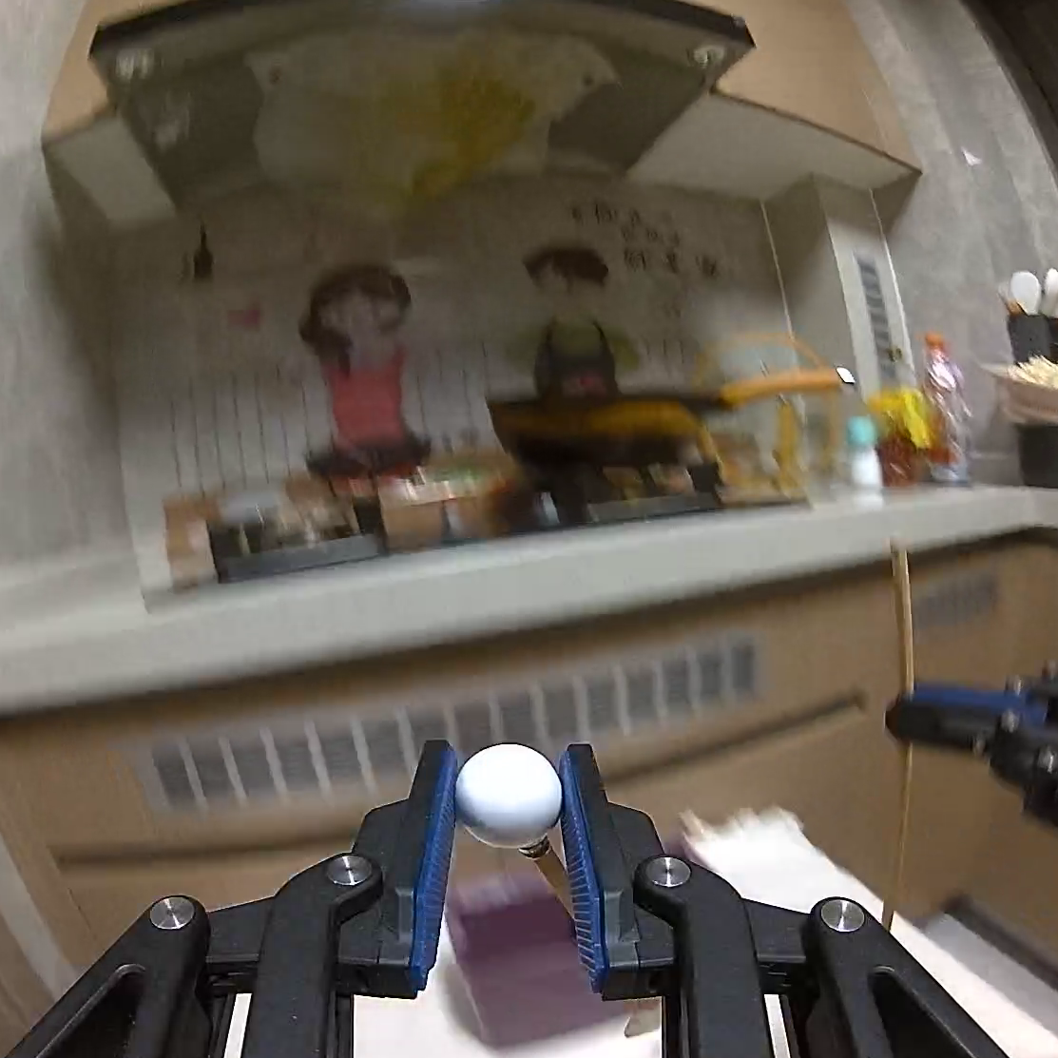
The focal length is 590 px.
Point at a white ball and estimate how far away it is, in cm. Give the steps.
Location: (509, 785)
Endpoints: (456, 796), (561, 796)
Apparent size = 561 − 456 = 105 px
True size ≈ 2.0 cm
Depth = focal length × true size ÷ apparent size = 590 × 2.0 ÷ 105 = 11.2 cm
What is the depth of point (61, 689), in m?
0.365
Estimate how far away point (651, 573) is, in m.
0.462
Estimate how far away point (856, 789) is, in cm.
60.4
